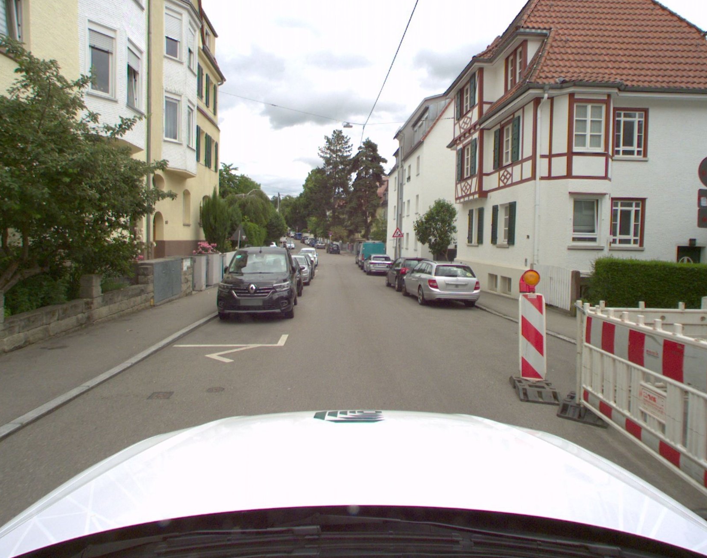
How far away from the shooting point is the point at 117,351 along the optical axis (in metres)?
6.47

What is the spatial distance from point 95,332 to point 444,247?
70.2ft

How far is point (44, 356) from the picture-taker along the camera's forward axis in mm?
6024

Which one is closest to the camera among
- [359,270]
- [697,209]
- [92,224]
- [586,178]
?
[697,209]

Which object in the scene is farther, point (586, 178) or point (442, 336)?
point (586, 178)

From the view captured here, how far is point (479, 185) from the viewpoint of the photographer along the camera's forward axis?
17.8 m

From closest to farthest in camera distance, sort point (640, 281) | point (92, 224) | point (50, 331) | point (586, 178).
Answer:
point (50, 331) < point (92, 224) < point (640, 281) < point (586, 178)

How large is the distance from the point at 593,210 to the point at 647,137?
10.1 feet

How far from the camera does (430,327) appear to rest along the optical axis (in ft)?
30.2

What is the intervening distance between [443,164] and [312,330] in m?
23.2

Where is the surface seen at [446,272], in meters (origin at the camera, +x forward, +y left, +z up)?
(13.14, -2.91, 0.23)

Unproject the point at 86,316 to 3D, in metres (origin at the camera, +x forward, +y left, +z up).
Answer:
(7.84, 5.09, -0.70)

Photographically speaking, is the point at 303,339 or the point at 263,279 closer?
the point at 303,339

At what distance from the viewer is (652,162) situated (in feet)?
46.0

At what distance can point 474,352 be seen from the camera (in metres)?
6.93

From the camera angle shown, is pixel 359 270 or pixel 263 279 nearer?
pixel 263 279

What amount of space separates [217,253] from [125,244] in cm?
823

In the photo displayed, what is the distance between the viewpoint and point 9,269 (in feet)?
25.2

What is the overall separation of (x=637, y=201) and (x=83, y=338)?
16237mm

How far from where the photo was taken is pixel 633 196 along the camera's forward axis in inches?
553

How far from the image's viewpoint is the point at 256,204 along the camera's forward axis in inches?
1324

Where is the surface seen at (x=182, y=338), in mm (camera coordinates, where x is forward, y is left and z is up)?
(7760, 3202, -1079)

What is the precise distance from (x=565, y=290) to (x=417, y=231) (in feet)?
48.2
